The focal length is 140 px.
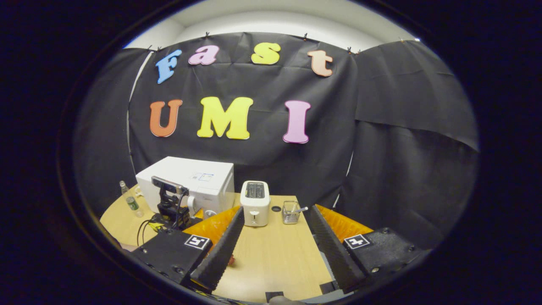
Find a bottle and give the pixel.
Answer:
[131,198]

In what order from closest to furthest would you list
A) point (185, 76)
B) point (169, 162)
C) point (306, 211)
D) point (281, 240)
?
point (281, 240)
point (169, 162)
point (185, 76)
point (306, 211)

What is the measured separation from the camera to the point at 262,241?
457 millimetres

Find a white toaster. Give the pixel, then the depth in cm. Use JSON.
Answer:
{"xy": [255, 203], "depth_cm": 50.9}

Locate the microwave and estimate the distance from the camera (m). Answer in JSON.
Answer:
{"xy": [190, 178], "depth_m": 0.460}

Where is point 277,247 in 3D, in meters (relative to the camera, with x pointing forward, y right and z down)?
(0.429, 0.019, 0.414)

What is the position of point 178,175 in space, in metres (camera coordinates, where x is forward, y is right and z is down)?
(0.459, -0.395, 0.088)

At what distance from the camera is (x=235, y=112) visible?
0.809 meters

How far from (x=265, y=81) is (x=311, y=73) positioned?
1.119 feet

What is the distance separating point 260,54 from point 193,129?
0.774m

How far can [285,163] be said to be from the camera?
896 millimetres

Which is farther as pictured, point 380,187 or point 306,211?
point 306,211

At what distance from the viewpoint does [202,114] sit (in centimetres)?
78.4

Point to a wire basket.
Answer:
(290, 211)

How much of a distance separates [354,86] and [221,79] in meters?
0.975

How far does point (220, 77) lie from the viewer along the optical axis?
0.723 metres

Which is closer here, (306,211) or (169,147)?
(169,147)

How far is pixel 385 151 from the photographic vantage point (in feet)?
1.930

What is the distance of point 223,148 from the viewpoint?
33.69 inches

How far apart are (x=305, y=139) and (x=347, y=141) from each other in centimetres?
32.8

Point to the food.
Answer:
(231,259)

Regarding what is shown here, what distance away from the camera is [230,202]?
625 mm
